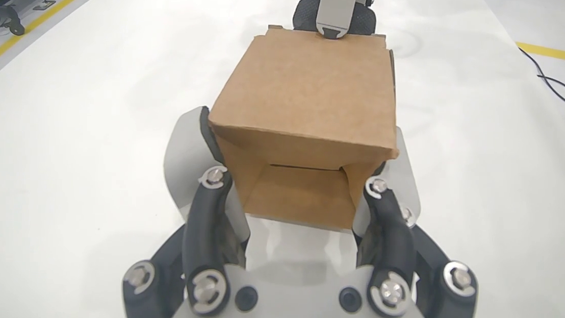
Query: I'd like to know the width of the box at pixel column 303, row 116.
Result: 7.3 centimeters
